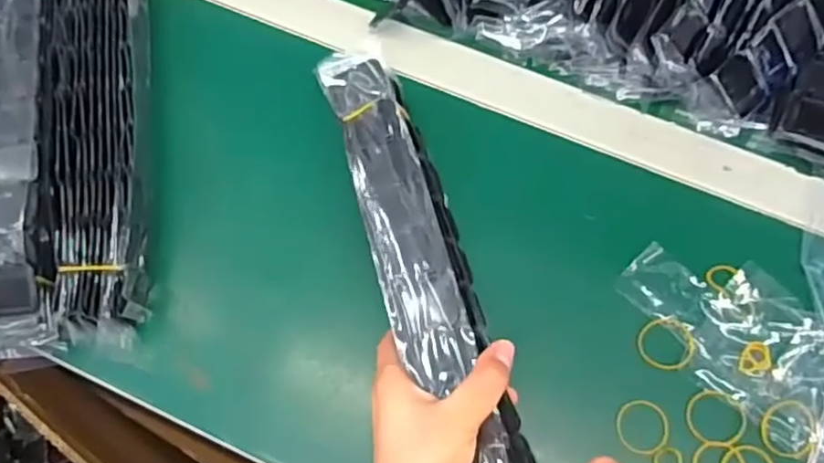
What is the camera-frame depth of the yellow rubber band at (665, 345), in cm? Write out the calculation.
Opposite edges: (635, 346), (696, 346)
True size parallel to the image plane ~ 4.0 cm
Apparent size = 696 - 635 = 61 px
Focal length ~ 660 px
Distance = focal length * true size / apparent size = 660 * 4.0 / 61 = 43.3 cm
